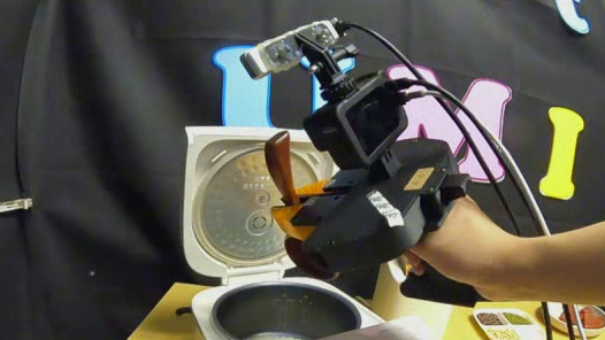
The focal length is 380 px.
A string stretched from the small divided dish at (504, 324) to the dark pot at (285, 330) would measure 51 centimeters.
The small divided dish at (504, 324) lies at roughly 67 centimeters from the camera.
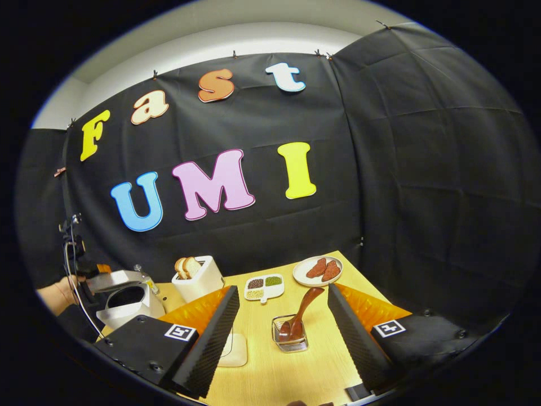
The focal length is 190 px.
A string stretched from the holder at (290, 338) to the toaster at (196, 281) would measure 39 centimeters.
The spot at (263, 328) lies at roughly 41 centimeters from the camera.
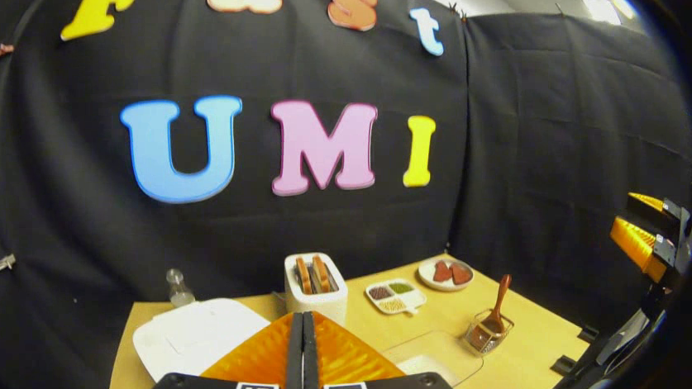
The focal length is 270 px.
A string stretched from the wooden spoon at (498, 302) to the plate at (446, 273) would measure 39 centimeters.
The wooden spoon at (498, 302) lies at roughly 47 centimeters from the camera.
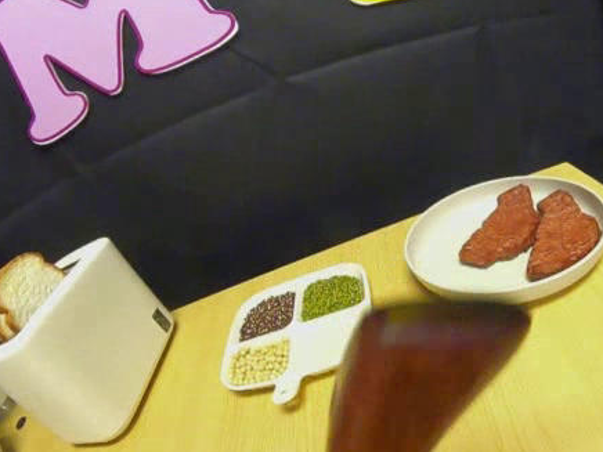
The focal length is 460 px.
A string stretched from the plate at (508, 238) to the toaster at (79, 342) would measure 42 centimeters.
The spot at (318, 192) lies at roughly 64 centimeters from the camera.
